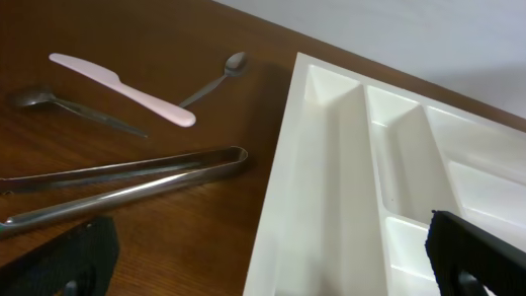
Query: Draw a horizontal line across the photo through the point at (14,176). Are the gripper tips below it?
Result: yes
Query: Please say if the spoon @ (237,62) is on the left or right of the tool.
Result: left
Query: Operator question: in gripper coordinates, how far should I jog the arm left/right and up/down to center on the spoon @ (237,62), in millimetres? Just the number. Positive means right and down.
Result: (-54, 66)
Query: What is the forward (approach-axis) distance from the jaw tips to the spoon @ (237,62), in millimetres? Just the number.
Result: 376
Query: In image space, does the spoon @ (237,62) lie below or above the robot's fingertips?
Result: above
